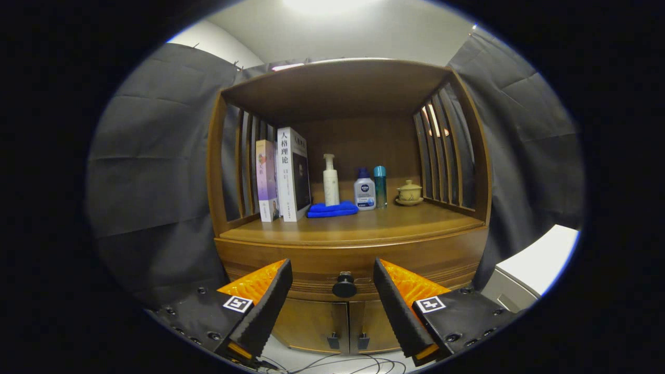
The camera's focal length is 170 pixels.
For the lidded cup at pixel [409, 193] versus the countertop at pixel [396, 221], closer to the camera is the countertop.
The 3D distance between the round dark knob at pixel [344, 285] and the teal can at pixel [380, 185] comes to 14.1 inches.
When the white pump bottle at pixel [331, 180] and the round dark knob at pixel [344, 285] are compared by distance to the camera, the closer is the round dark knob.
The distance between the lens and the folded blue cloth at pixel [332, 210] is 17.3 inches.
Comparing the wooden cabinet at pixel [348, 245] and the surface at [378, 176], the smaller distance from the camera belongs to the wooden cabinet at pixel [348, 245].
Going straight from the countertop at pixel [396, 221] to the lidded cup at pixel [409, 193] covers 7.0 inches.
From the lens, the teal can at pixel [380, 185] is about 19.5 inches away.
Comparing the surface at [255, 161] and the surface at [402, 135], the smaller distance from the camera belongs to the surface at [255, 161].
